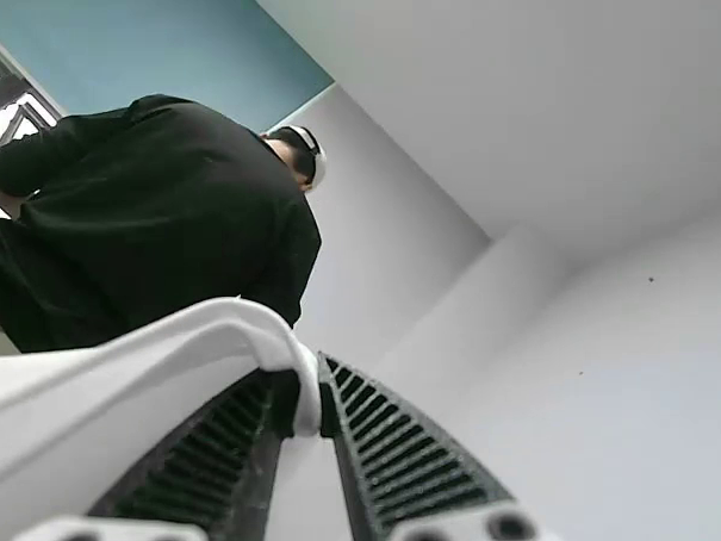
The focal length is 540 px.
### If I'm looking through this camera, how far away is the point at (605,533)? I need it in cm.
72.4cm

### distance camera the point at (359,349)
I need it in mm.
1687mm

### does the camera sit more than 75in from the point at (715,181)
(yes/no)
no

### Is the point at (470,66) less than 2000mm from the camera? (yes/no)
yes

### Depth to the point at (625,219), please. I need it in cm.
143.8cm

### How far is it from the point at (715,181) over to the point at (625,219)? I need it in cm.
26.4cm

